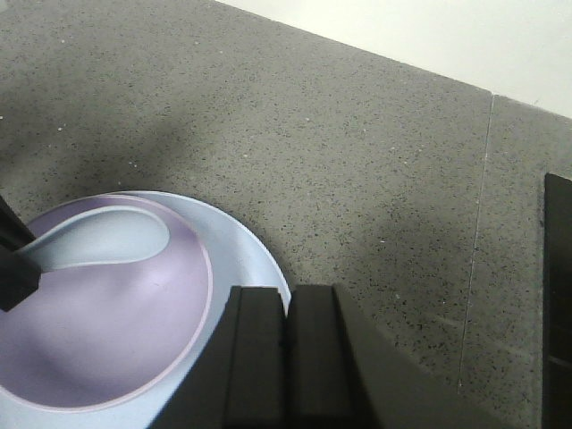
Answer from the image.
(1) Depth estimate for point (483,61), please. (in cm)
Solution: 49.7
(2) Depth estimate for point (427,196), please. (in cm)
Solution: 41.5
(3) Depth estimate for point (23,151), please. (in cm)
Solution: 38.7
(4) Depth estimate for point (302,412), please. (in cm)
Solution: 7.2
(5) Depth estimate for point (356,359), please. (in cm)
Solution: 7.9
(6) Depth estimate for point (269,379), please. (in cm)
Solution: 7.7
